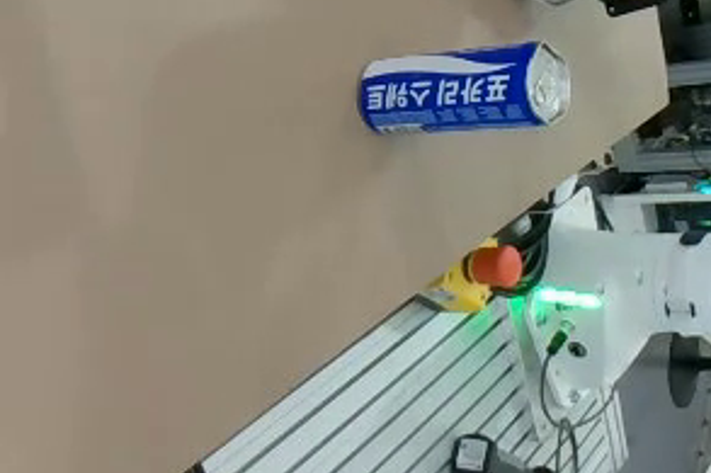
Edge to edge, the blue can spans 0.051m.
Along its longest axis, the blue can measures 0.139m.
The z-distance from the camera to the blue can is 0.521m.
